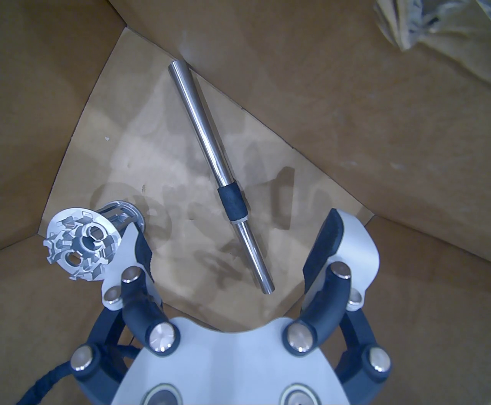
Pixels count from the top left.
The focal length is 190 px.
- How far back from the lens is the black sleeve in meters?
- 0.17m.
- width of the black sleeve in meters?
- 0.02m.
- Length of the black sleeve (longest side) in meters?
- 0.03m.
